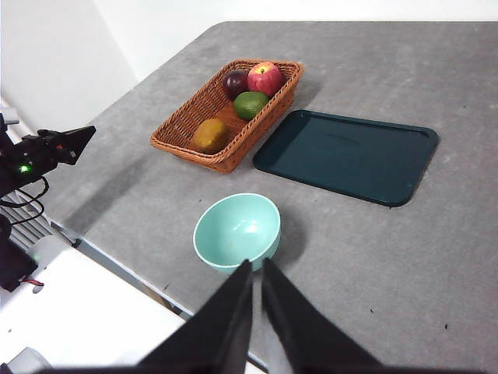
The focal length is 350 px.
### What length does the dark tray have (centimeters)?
roughly 26.6 cm

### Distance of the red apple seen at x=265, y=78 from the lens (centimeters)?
roughly 66.6 cm

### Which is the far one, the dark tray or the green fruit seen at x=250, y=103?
the green fruit

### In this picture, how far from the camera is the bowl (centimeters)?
roughly 49.7 cm

